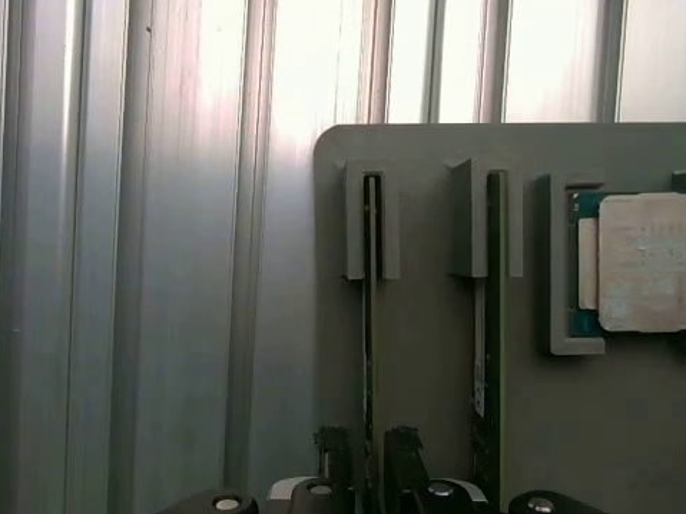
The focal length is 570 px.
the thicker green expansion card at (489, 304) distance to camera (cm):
17.0
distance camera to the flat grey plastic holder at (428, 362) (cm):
18.6
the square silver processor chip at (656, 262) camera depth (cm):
17.7
